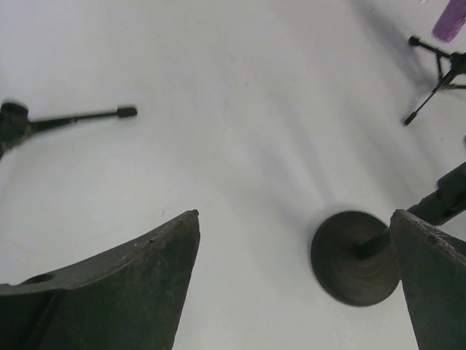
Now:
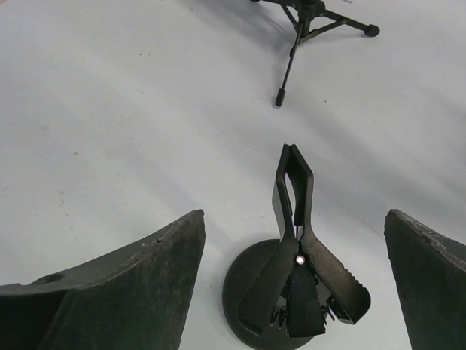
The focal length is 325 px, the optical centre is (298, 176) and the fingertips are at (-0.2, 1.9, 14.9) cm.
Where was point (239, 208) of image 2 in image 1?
[348, 181]
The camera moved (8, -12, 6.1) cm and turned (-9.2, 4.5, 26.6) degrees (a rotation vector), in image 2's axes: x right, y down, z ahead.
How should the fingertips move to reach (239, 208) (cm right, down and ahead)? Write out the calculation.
Match in image 1: (348, 181)
Lens distortion: small
With the camera's turn undone = (348, 181) rotated by (9.2, -4.5, -26.6) degrees = (308, 113)
Parallax in y = 113 − 208 = -95 px
Pixels from centre = 113 − 176 = -63 px
Depth = (focal length × move down − pixels from centre × move ahead) ÷ parallax = (325 × (-12) − (-63) × 6.1) ÷ (-95) = (-3900 − (-384.3)) ÷ (-95) = -3515.7 ÷ (-95) = 37.0 cm
Right of the camera = (x − centre x) × depth ÷ focal length = (239 − 298) × 37.0 ÷ 325 = -6.7 cm
Down from the camera = (y − centre y) × depth ÷ focal length = (208 − 176) × 37.0 ÷ 325 = 3.6 cm
Offset = (right, down, depth) − fingertips = (-6.7, 3.6, 37.0) − (-0.2, 1.9, 14.9) = (-6.5, 1.7, 22.1) cm
Is that point where the fingertips would close? no
